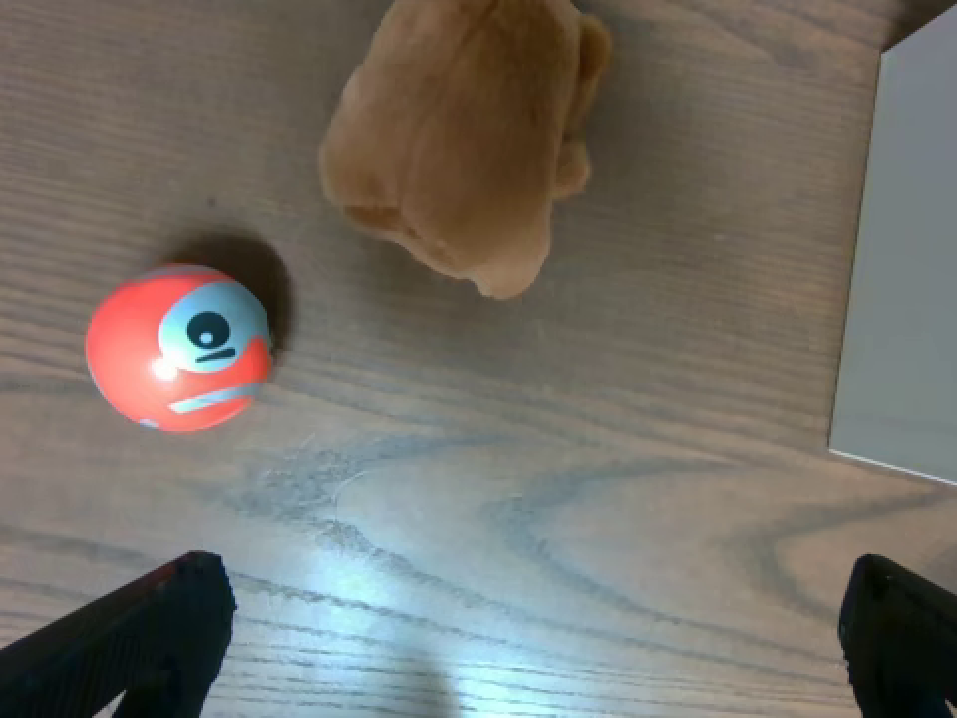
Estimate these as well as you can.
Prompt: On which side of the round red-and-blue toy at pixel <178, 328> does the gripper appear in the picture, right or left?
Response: Right

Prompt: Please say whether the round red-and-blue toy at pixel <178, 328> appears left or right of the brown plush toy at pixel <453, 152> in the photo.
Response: Left

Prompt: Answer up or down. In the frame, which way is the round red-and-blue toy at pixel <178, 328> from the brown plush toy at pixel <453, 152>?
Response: Down

